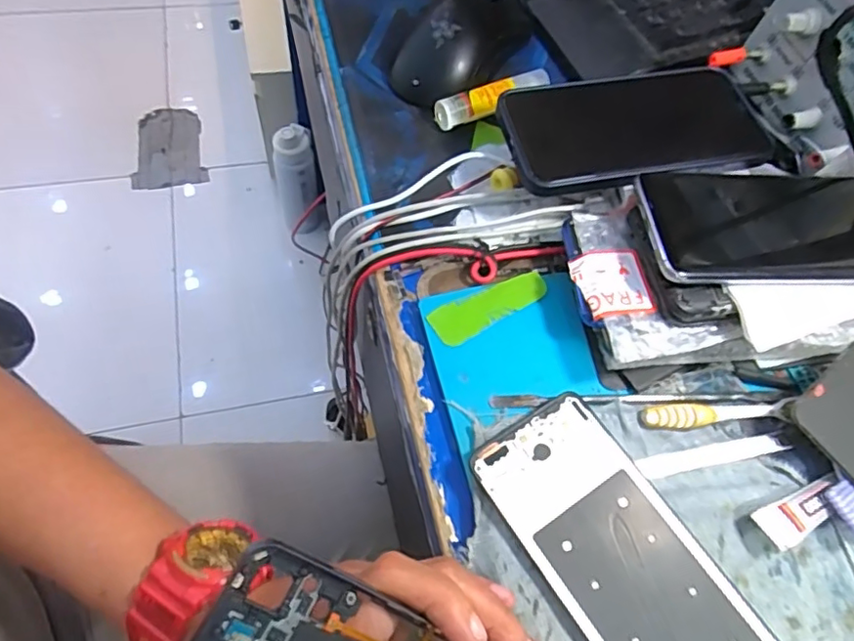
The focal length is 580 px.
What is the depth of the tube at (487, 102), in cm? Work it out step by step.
Endpoints: (433, 119), (549, 77)
Real size: about 8.6 cm
Size in pixels = sqrt((549 - 433)^2 + (119 - 77)^2) = 123 px
Distance = focal length * real size / size in pixels = 580 * 8.6 / 123 = 40.6 cm
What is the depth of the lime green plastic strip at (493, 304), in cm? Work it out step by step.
Endpoints: (435, 333), (540, 274)
Real size: about 7.0 cm
Size in pixels = sqrt((540 - 435)^2 + (333 - 274)^2) = 120 px
Distance = focal length * real size / size in pixels = 580 * 7.0 / 120 = 33.8 cm
